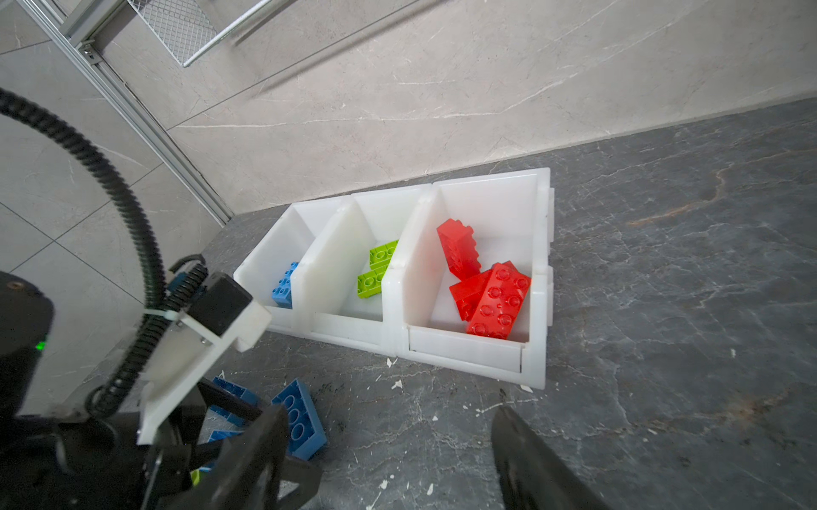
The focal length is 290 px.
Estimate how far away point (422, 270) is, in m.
0.280
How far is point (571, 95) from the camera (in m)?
0.402
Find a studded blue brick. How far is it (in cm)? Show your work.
Position in the image: (307, 436)
Edges: (285, 388), (311, 456)
Size in pixels = √((311 − 285)² + (456 − 388)²) = 73 px
Real size ≈ 6.7 cm
Depth = focal length × real size / size in pixels = 290 × 6.7 / 73 = 26.6 cm
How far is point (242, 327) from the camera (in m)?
0.184
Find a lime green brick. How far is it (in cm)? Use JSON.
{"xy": [381, 253], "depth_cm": 38.6}
